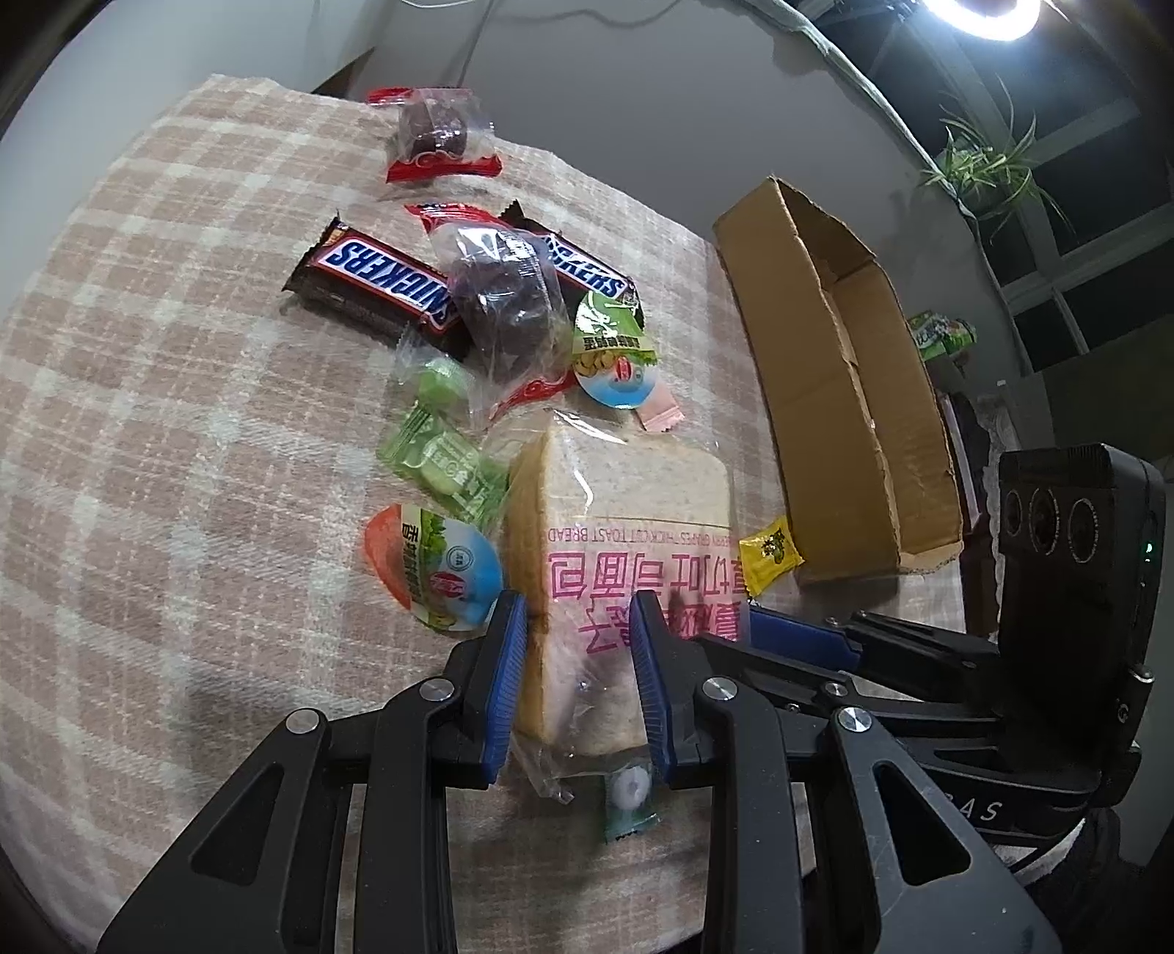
Q: Do you know how wide the small green packet located at (x=430, y=452) is?
A: About 2.2 centimeters
Q: Please give distance of the cardboard box located at (x=845, y=385) from the small green packet located at (x=430, y=452).
A: About 19.0 centimeters
Q: Which of the yellow packet located at (x=768, y=555) and the small green packet located at (x=430, y=452) is at the front, depth-wise?
A: The small green packet
Q: How big is the small green packet located at (x=430, y=452) along its longest side?
A: About 4.3 centimeters
